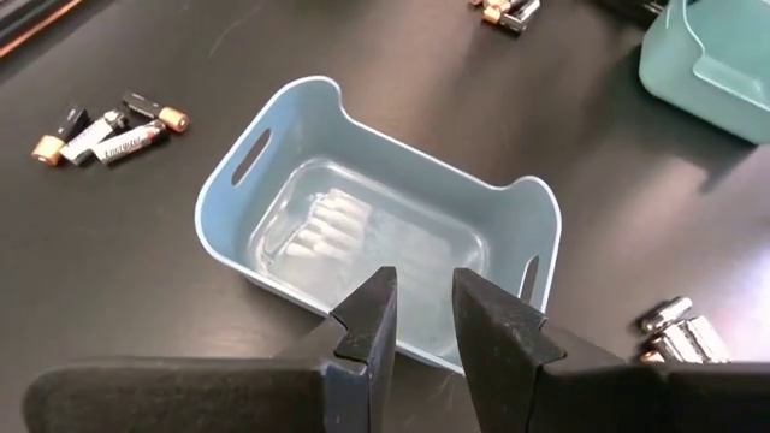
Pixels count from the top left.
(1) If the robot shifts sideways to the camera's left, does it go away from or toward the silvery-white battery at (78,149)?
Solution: toward
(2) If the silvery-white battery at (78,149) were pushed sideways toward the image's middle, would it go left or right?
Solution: right
